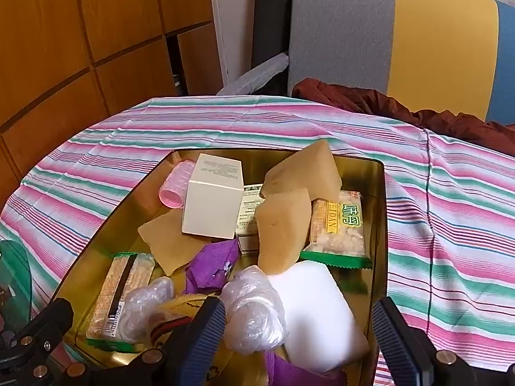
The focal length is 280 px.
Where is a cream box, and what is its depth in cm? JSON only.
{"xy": [213, 205], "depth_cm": 24.1}
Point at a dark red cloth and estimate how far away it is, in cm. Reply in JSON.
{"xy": [486, 125], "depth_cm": 42.4}
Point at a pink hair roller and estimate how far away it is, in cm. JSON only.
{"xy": [174, 188], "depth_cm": 31.7}
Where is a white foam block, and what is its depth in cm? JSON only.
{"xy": [323, 313], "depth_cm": 20.4}
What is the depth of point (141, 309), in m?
0.188
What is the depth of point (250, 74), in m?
0.775
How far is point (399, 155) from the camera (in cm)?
38.3
